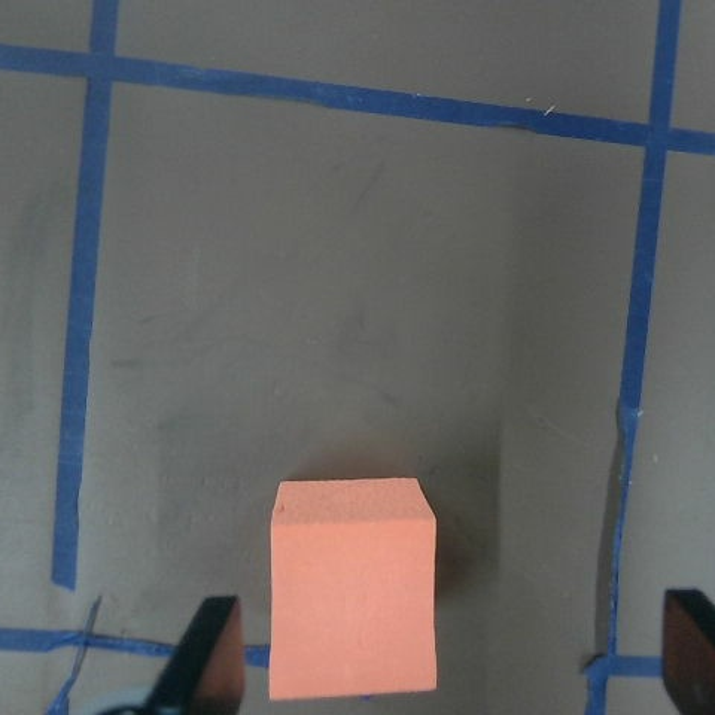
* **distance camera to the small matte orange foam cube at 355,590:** 240mm
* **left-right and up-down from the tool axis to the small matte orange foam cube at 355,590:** 27mm left; 31mm down
